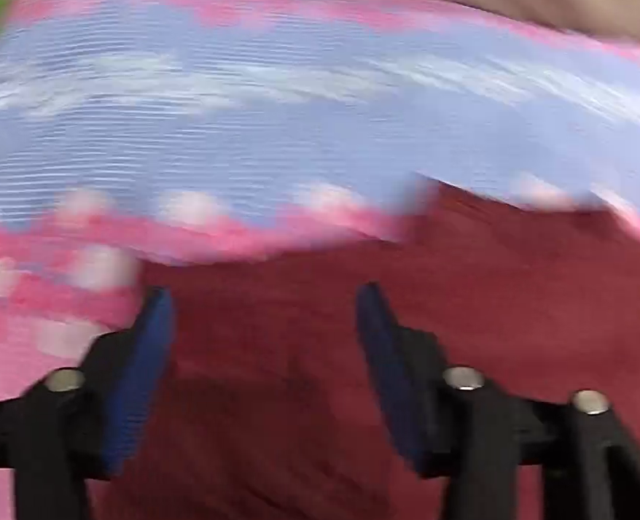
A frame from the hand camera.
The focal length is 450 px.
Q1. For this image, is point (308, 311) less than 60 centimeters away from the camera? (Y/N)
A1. Y

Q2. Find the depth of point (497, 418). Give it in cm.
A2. 7.3 centimeters

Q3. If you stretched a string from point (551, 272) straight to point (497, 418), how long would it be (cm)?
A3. 25.4 centimeters

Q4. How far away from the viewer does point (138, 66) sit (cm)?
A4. 36.8 centimeters

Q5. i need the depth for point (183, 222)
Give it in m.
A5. 0.305 meters

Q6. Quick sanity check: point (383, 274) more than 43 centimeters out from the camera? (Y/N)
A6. N

